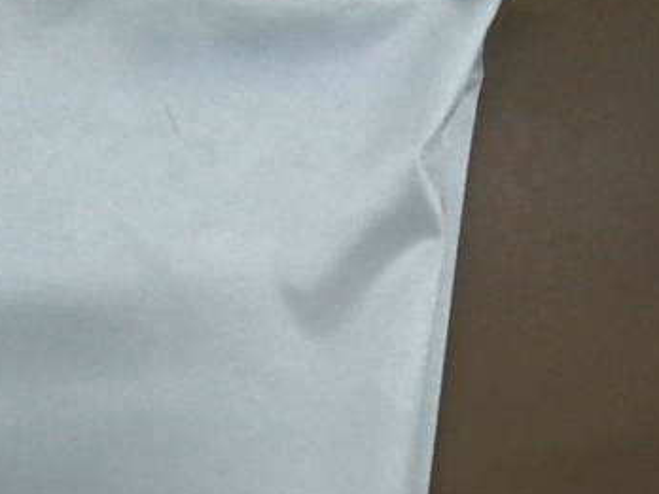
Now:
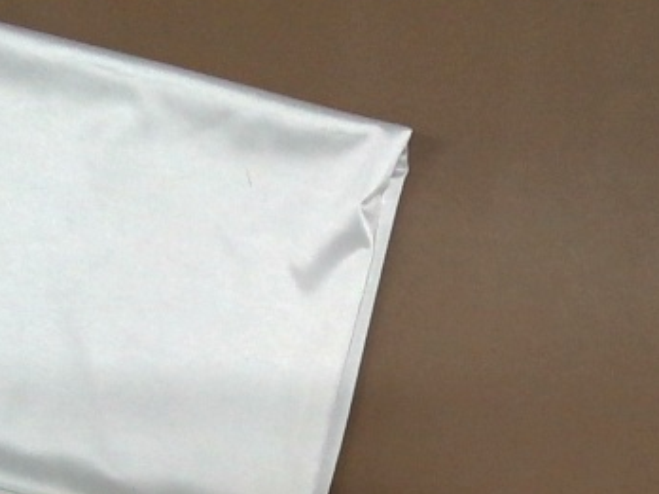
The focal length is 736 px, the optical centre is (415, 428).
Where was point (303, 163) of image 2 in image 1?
[284, 78]
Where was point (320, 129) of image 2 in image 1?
[312, 3]
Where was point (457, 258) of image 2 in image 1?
[584, 234]
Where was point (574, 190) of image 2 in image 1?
out of view
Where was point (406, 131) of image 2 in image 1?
out of view
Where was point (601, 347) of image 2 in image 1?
out of view
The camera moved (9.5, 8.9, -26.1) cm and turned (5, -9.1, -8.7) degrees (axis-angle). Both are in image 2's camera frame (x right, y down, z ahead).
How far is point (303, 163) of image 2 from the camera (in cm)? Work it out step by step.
Match in image 1: (284, 78)
Lens distortion: small
Without the rotation = (284, 78) rotated by (-5, 9.1, 8.7) degrees = (451, 150)
Disparity in x = 451 − 303 = 148 px
Pixels from centre = 451 − 415 = 36 px
Depth = (focal length × move right − pixels from centre × move ahead) / disparity = (736 × 9.5 − 36 × (-26.1)) / 148 = (6992 − (-939.6)) / 148 = 7931.6 / 148 = 53.6 cm
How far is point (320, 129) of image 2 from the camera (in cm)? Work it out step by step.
Match in image 1: (312, 3)
Lens distortion: small
Without the rotation = (312, 3) rotated by (-5, 9.1, 8.7) degrees = (489, 84)
Disparity in x = 489 − 320 = 169 px
Pixels from centre = 489 − 415 = 74 px
Depth = (focal length × move right − pixels from centre × move ahead) / disparity = (736 × 9.5 − 74 × (-26.1)) / 169 = (6992 − (-1931.4)) / 169 = 8923.4 / 169 = 52.8 cm
